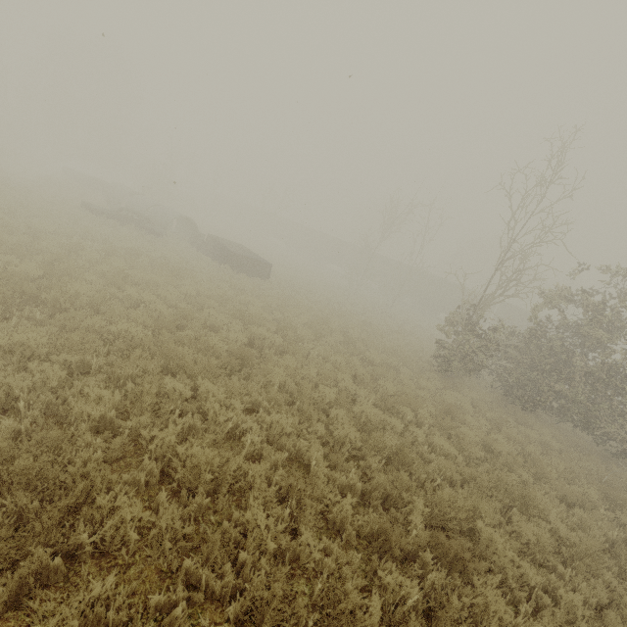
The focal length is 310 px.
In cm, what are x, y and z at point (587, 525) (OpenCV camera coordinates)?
(610, 473, 699)

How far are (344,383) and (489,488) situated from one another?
405 centimetres

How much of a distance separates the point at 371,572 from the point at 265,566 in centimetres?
157

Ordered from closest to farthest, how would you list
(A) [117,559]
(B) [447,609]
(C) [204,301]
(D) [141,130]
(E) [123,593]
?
(E) [123,593] → (A) [117,559] → (B) [447,609] → (C) [204,301] → (D) [141,130]

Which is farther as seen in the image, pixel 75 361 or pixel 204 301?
pixel 204 301

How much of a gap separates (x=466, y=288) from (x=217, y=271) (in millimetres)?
30121

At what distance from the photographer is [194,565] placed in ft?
11.2

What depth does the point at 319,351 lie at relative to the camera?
1123cm

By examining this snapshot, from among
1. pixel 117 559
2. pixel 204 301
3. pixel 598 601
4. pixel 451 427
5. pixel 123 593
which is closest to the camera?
pixel 123 593

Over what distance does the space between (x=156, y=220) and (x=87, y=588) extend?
2422 cm

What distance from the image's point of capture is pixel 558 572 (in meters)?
5.54

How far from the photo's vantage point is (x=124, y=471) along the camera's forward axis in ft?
14.3

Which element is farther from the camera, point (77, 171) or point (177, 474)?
point (77, 171)

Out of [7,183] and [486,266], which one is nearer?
[7,183]

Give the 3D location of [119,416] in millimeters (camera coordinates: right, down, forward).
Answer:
(-3131, 1664, 5047)

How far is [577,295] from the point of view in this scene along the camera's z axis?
12.4 metres

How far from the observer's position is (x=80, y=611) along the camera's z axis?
2.61 m

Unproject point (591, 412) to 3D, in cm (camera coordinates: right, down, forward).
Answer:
(1042, 373, 1176)

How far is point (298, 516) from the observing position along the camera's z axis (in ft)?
14.6

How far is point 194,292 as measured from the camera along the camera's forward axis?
11656mm

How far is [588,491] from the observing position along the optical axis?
27.1ft

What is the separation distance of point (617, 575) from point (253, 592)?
7.59 meters
